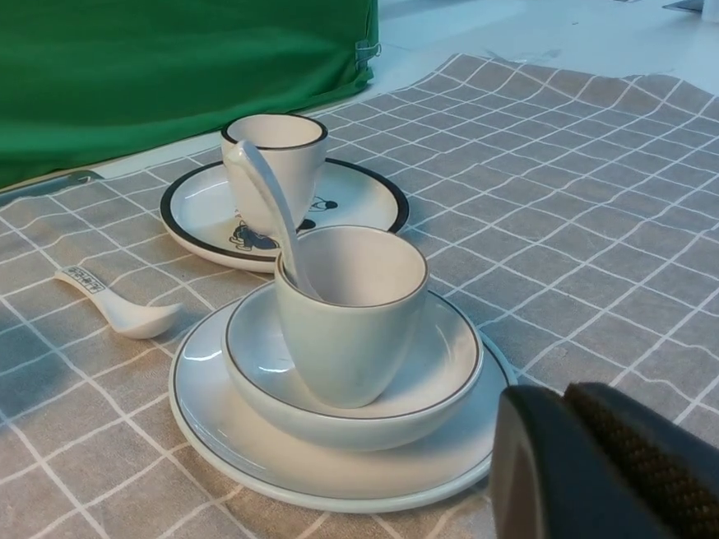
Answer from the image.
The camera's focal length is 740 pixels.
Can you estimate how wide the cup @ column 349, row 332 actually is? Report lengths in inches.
Approx. 2.7 in

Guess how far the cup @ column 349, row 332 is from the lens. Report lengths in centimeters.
Approx. 33.8 cm

